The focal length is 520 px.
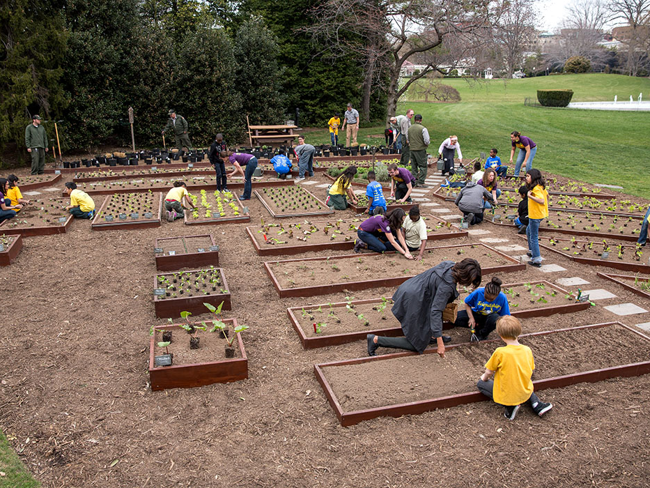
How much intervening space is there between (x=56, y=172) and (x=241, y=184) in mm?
5583

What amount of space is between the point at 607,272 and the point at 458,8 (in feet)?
47.2

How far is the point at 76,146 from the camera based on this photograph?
18.2m

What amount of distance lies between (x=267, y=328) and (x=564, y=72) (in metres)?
60.6

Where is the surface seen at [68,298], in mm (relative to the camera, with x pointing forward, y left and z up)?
(7156, 3567, -751)

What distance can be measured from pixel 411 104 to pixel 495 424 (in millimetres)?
37999

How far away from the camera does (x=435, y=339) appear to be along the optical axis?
5882mm

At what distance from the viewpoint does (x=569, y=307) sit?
6.83 m

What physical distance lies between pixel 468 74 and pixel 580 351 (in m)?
19.8

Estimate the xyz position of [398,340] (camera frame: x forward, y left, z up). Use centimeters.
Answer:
(557, -80, -104)

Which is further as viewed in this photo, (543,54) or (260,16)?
(543,54)

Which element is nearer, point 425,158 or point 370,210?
point 370,210

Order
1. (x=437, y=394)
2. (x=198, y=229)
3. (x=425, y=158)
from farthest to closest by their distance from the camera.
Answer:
1. (x=425, y=158)
2. (x=198, y=229)
3. (x=437, y=394)

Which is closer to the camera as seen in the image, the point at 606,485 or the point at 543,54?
the point at 606,485

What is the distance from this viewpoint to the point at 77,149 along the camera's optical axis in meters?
19.0

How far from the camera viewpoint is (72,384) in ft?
17.2

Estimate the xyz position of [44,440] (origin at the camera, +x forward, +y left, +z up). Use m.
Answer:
(4.46, 2.43, -1.71)

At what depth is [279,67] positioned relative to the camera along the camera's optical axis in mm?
24341

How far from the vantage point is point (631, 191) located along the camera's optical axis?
13.8m

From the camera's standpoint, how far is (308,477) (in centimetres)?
407

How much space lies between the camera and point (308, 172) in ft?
48.1

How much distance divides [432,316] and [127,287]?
4587 mm

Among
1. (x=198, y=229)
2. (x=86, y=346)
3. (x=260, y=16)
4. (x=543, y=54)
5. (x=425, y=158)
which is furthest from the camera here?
(x=543, y=54)
